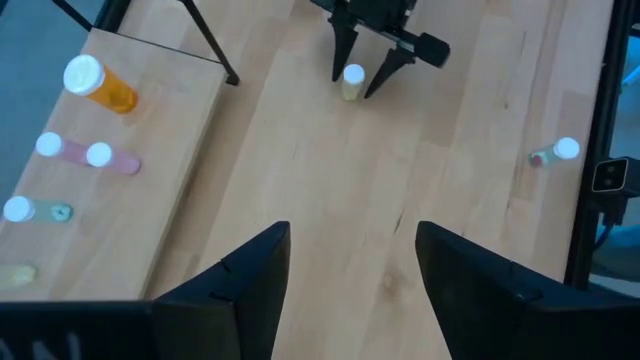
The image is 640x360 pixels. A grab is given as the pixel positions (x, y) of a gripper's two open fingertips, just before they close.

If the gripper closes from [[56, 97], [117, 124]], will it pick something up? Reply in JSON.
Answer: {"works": false, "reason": "slips"}

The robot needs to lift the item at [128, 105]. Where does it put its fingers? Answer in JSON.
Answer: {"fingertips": [[80, 108], [117, 64]]}

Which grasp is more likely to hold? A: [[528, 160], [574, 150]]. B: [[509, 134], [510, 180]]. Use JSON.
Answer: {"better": "A", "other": "misses"}

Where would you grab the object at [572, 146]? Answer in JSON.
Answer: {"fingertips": [[543, 138], [559, 171]]}

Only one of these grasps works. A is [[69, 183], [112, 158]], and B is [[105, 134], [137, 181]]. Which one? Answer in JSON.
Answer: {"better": "B", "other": "finger_hits_object"}

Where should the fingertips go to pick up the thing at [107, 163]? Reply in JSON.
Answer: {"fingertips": [[107, 180], [125, 142]]}

